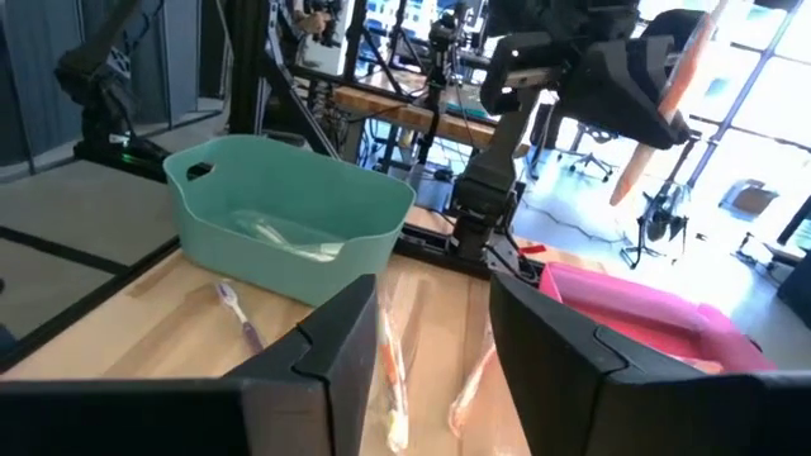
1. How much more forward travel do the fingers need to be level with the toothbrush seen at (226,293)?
29.8 cm.
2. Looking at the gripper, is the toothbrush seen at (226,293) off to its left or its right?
Left.
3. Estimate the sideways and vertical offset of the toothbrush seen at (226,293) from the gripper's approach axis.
Left 20.5 cm; down 17.3 cm.
